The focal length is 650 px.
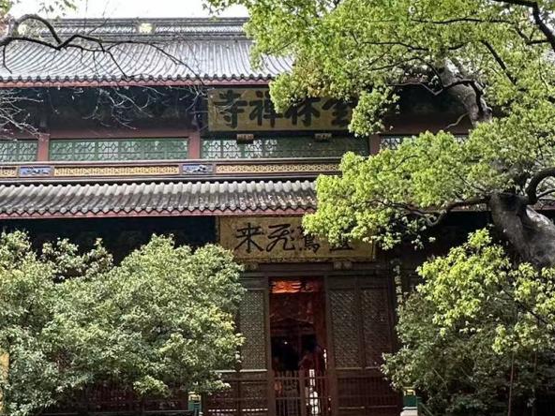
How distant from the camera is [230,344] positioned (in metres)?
10.1

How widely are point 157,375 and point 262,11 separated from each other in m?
6.02

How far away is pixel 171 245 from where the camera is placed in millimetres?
11309

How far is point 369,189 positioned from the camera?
9.46 metres

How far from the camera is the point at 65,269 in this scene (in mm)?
11645

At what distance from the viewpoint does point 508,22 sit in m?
9.12

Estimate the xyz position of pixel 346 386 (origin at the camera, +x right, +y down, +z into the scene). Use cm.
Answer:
(133, 354, 1300)

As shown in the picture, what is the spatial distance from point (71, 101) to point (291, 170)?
17.5ft

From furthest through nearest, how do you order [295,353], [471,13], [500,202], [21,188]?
[295,353], [21,188], [500,202], [471,13]

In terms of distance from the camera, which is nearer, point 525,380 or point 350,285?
point 525,380

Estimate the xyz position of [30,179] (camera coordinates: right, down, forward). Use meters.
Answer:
(-5.43, -0.63, 13.96)

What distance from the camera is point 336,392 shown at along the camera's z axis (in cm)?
1289

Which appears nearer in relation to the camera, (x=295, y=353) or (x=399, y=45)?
(x=399, y=45)

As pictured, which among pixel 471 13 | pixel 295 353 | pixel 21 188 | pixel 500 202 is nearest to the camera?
pixel 471 13

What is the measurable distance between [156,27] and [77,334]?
1498 centimetres

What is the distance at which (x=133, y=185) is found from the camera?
1430cm

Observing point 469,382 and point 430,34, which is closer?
point 430,34

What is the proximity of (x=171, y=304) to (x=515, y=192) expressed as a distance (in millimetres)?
5637

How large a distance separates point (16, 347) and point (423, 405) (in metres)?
7.17

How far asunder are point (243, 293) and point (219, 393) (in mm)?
2229

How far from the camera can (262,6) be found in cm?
543

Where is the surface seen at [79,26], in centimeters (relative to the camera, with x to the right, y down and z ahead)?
(-599, -545, 1931)

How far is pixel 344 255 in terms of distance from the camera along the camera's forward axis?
13714 millimetres
